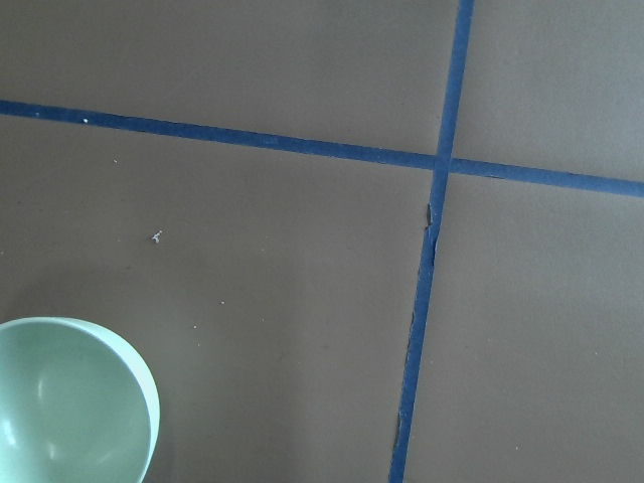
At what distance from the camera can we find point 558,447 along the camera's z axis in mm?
326

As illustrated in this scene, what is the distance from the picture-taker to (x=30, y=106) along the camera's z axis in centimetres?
32.7

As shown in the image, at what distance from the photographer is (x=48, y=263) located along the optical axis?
0.332 m

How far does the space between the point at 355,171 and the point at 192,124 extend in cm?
11.8

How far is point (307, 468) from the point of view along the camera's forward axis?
33.3 centimetres

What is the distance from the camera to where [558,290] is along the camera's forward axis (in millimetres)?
320

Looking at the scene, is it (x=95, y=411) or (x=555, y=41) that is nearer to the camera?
(x=555, y=41)

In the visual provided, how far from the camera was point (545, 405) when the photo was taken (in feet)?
1.065

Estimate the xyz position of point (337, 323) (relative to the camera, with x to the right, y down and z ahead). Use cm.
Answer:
(1.0, 5.9, 32.7)

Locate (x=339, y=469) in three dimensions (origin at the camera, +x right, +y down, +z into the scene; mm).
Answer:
(12, 164, 332)

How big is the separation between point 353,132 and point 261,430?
220 mm

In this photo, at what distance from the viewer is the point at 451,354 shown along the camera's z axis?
1.066 feet

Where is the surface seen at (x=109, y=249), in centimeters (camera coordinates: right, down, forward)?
(-15.2, 0.6, 33.0)

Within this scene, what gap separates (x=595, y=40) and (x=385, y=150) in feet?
0.516

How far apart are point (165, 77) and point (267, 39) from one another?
0.075m

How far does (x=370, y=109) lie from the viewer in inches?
12.53

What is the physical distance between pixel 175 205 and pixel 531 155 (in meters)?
0.248

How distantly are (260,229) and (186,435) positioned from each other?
15.8 centimetres

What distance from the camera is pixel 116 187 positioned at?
1.075 feet
